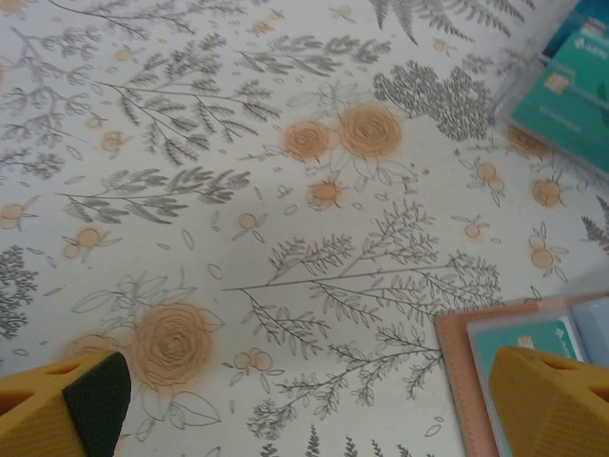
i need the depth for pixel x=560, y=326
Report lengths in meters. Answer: 0.201 meters
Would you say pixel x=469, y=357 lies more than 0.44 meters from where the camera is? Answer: no
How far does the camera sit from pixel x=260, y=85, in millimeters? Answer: 250 millimeters
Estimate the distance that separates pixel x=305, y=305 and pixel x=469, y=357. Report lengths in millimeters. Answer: 90 millimeters
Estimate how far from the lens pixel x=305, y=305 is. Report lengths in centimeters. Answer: 20.4 centimeters
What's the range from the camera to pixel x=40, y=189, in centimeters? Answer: 21.9 centimeters
